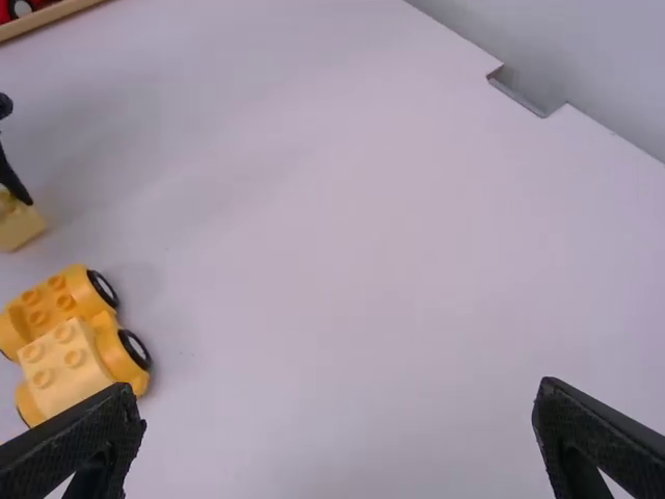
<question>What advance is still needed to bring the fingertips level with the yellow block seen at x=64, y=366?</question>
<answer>3.4 inches</answer>
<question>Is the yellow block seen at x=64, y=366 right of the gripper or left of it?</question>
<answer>left</answer>
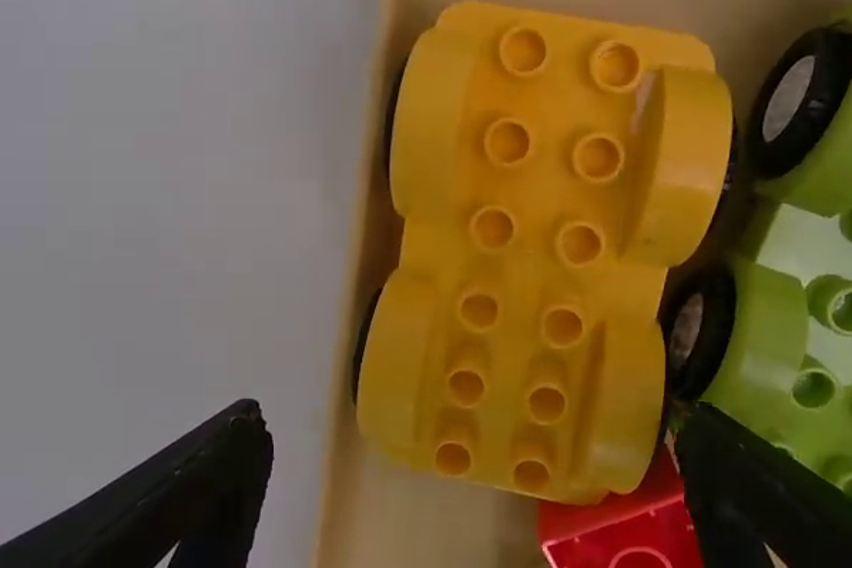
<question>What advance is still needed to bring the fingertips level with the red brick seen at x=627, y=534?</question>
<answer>0.2 inches</answer>
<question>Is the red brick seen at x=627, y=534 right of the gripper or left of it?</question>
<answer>right</answer>
